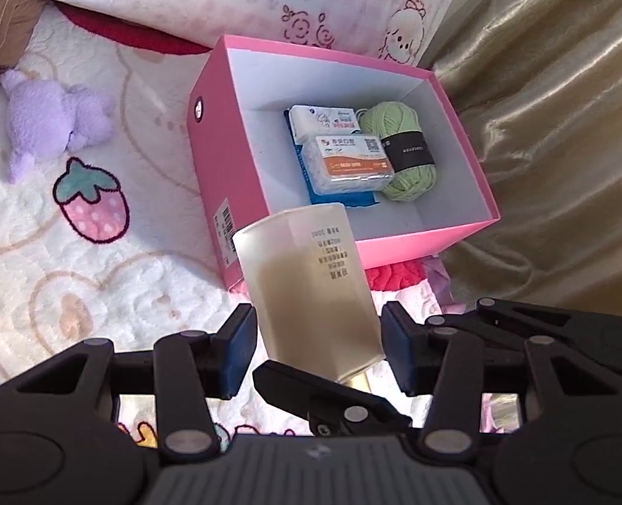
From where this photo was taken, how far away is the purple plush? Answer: Its depth is about 30.6 cm.
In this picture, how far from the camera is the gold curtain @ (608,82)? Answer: Around 56.7 cm.
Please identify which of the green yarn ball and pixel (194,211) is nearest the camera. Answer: Should be pixel (194,211).
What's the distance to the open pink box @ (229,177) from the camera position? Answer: The camera is 34.1 cm from the open pink box @ (229,177).
